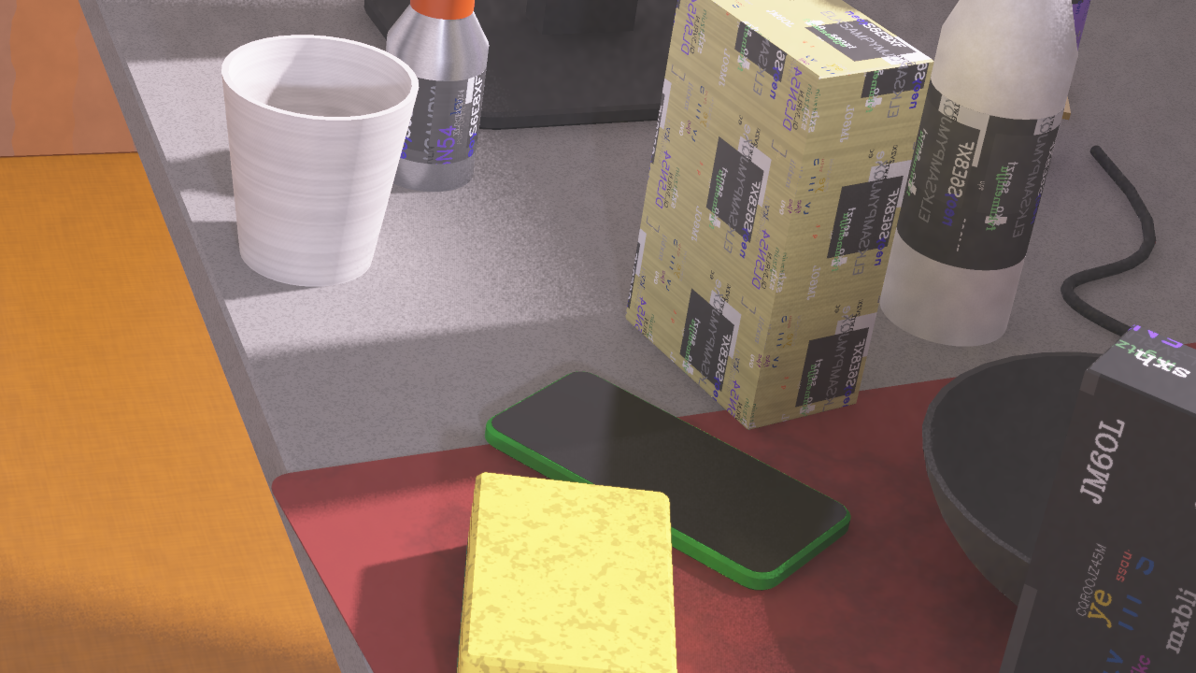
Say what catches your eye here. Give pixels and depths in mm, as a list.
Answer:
- box [775, 200]: 929 mm
- phone [681, 462]: 933 mm

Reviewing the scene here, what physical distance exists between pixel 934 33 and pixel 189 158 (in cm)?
48.3

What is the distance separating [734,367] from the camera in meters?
0.974

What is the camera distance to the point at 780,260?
3.062ft

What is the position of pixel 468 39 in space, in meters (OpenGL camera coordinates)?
(-0.061, 0.139, -1.092)

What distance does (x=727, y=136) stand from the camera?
94.9 centimetres

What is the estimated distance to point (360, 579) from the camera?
0.853 meters

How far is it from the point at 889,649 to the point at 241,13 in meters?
0.586

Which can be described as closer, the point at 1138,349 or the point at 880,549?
the point at 1138,349

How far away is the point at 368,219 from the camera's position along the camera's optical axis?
3.351 feet

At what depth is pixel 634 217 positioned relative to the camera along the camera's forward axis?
1127 millimetres

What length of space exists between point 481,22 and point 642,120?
12.0 cm

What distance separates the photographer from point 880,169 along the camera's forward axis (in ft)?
3.074

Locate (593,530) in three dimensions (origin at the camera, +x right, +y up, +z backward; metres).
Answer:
(-0.002, -0.070, -0.840)

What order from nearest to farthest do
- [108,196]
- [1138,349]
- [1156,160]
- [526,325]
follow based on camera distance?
1. [1138,349]
2. [526,325]
3. [1156,160]
4. [108,196]

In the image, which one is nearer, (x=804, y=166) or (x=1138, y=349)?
(x=1138, y=349)

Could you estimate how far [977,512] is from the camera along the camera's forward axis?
920 millimetres

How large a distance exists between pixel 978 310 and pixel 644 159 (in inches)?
8.33
